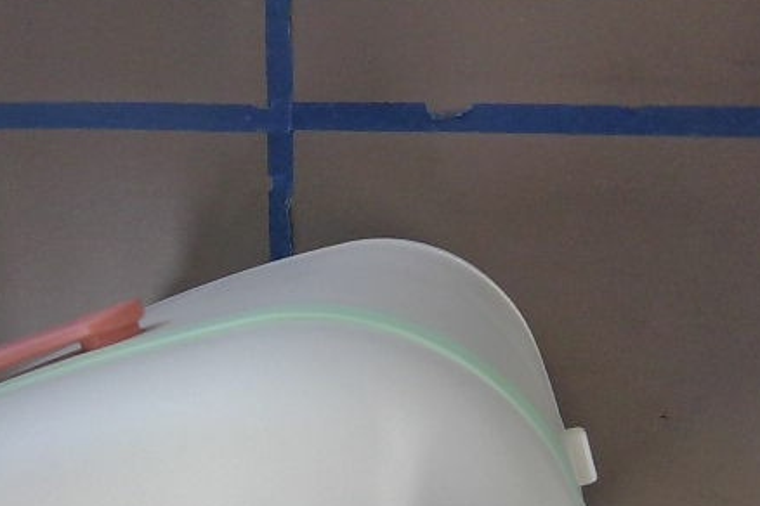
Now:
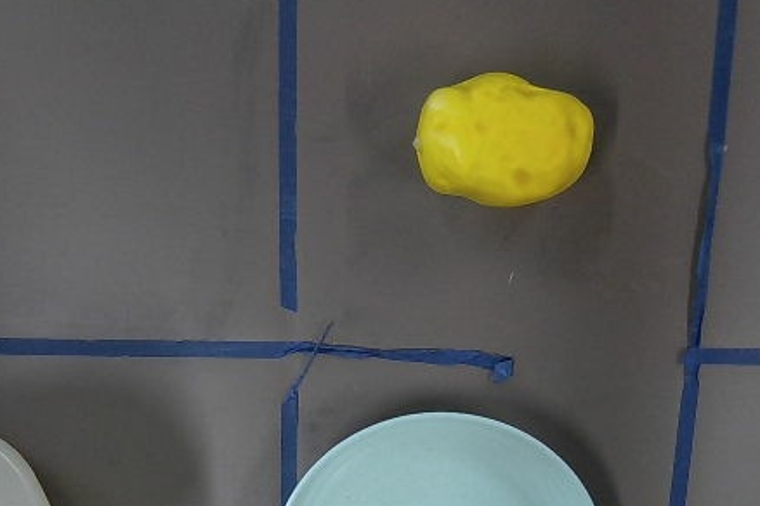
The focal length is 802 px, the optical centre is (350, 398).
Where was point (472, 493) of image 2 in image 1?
out of view
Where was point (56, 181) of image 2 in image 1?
out of view
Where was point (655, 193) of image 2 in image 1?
out of view
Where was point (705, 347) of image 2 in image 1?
out of view
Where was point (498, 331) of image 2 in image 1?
out of view
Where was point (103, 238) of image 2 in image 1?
out of view
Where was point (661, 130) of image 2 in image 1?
out of view
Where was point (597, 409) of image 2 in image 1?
out of view
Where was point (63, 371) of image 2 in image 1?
[576, 163]
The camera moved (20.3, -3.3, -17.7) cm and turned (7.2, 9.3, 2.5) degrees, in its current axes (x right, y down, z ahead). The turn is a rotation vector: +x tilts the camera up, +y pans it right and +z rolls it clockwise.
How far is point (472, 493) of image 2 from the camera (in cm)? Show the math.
In image 1: out of view, so can't triangulate
Depth ~ 48.6 cm
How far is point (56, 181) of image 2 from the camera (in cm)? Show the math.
In image 1: out of view, so can't triangulate
Depth ~ 45.8 cm
